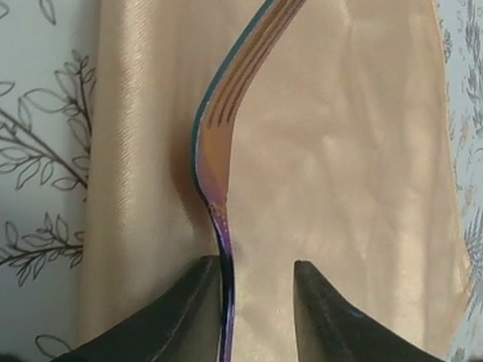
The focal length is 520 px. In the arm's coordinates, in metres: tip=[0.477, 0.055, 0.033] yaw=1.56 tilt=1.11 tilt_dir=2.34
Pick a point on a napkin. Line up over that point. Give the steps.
Napkin: at (362, 217)
Going straight down, the gripper lands at: (220, 262)
Gap right in the image ~ 0.097 m
Gap up in the image ~ -0.002 m
Image right, in the arm's axes = (cos(yaw), sin(yaw)) = (cos(1.56), sin(1.56)) = (0.011, 1.000)
Image up, in the arm's axes = (-sin(yaw), cos(yaw)) = (-1.000, 0.011)
Move = gap right * image right + gap up * image up = 0.097 * (0.011, 1.000) + (-0.002) * (-1.000, 0.011) = (0.003, 0.097) m
Target = tip + move = (0.477, 0.055) + (0.003, 0.097) = (0.480, 0.152) m
Length of the move = sqrt(0.003**2 + 0.097**2) = 0.097 m
Lined up to begin with (within 0.02 m)? 0.097 >= 0.02, so no
